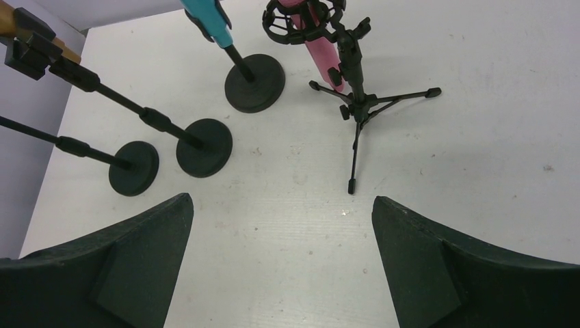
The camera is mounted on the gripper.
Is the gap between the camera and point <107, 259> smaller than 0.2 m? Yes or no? Yes
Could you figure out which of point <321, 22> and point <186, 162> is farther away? point <186, 162>
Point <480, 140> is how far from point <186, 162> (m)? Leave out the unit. 0.463
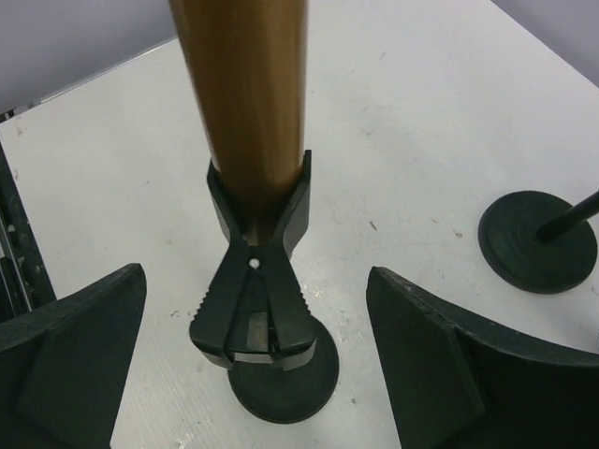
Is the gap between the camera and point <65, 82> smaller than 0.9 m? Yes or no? Yes
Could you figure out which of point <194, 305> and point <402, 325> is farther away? point <194, 305>
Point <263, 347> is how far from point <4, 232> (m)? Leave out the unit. 0.495
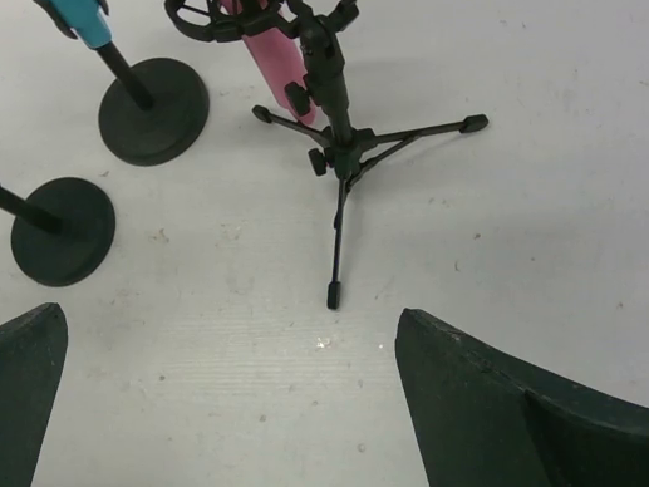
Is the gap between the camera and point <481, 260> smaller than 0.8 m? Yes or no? Yes
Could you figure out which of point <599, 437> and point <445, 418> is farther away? point <445, 418>
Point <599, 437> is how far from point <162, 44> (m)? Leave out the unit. 0.575
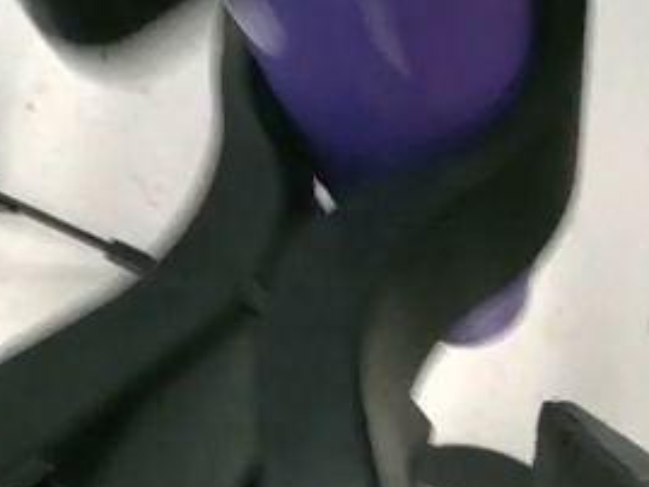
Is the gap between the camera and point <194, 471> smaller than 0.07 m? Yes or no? No
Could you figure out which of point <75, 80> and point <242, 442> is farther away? point <75, 80>
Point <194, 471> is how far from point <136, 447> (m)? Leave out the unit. 0.008
